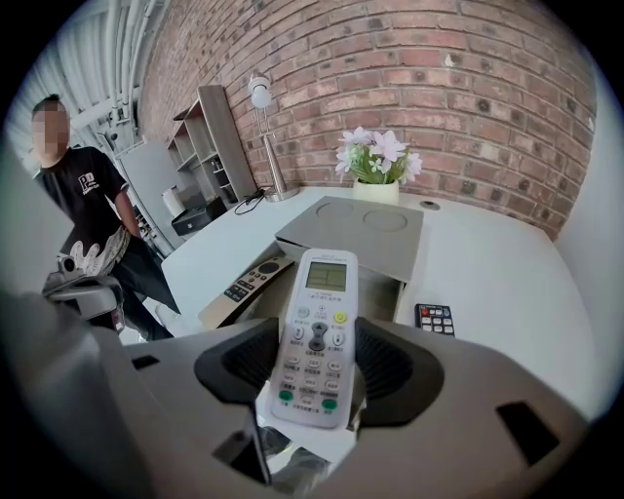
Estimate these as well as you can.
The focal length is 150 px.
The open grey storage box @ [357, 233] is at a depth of 240 mm.
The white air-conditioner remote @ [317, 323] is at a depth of 93 mm.
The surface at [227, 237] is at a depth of 410 mm.
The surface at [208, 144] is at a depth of 654 mm.
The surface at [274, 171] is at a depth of 519 mm.
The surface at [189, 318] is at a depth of 216 mm.
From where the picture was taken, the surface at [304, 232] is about 269 mm away.
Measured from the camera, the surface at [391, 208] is 277 mm away.
